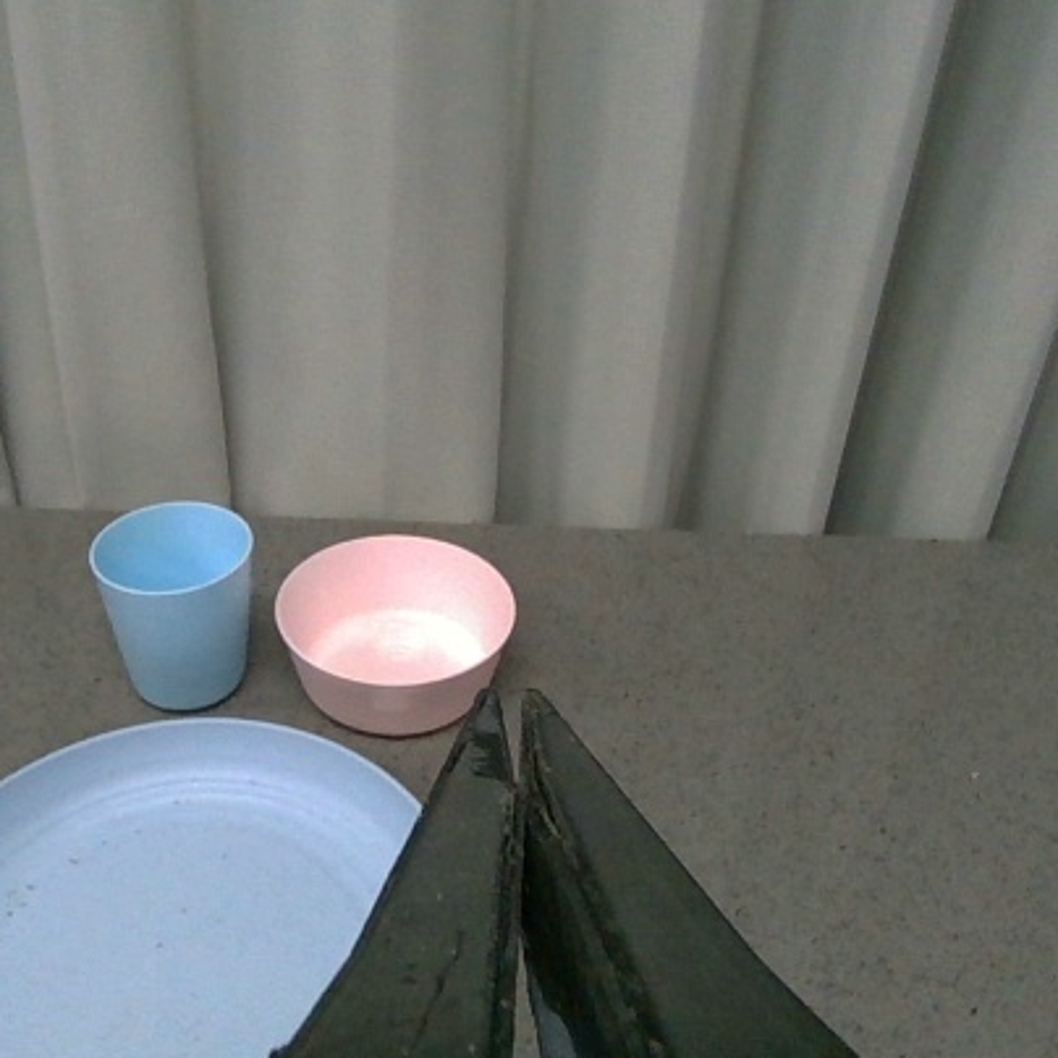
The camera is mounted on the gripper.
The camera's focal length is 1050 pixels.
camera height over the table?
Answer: 36.2 cm
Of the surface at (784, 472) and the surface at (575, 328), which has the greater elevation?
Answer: the surface at (575, 328)
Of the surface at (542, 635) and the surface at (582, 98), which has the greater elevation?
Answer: the surface at (582, 98)
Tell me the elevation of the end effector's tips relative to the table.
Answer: 29.2 cm
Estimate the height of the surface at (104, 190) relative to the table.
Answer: 21.2 cm
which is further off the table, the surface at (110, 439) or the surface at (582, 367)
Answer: the surface at (582, 367)
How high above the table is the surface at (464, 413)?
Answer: 7.4 cm
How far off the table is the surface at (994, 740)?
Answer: 0.0 cm
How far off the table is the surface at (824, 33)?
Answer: 29.0 cm
